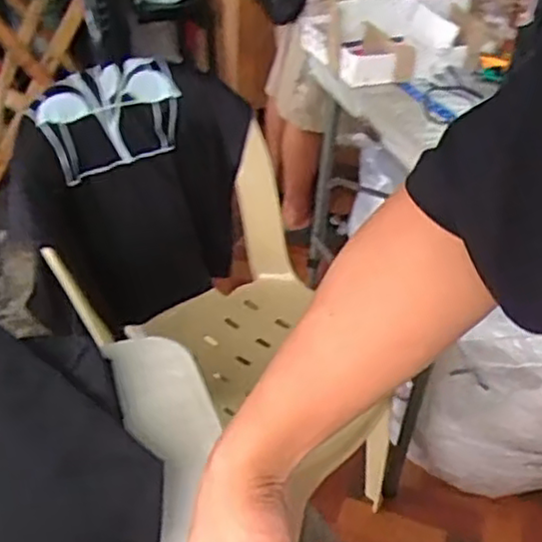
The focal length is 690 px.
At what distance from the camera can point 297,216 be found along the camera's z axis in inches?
77.37

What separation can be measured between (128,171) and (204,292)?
257 millimetres

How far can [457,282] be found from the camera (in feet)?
1.26

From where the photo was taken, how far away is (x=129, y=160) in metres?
1.06

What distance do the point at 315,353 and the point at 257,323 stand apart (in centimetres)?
77.7

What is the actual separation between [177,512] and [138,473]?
0.155 ft

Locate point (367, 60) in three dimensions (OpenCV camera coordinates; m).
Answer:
(0.162, -0.353, 1.164)

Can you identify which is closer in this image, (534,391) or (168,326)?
(534,391)

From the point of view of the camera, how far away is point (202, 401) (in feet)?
2.00

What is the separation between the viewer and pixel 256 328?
1169mm

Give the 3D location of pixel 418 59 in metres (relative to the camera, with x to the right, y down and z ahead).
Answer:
(0.254, -0.363, 1.190)

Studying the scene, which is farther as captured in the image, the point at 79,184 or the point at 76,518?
the point at 79,184

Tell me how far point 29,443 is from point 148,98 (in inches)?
25.80

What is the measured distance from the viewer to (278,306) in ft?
3.92

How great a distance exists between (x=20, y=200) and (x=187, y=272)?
1.118 feet

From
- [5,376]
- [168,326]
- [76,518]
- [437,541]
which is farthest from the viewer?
[437,541]

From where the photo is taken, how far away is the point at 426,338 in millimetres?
397

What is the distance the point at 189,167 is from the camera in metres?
1.13

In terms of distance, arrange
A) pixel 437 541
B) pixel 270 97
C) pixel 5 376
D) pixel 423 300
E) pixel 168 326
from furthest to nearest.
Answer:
pixel 270 97, pixel 437 541, pixel 168 326, pixel 5 376, pixel 423 300

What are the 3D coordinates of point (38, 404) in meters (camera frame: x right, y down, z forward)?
(-0.182, 0.105, 0.548)

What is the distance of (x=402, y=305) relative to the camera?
15.30 inches

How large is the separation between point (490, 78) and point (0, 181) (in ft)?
4.81
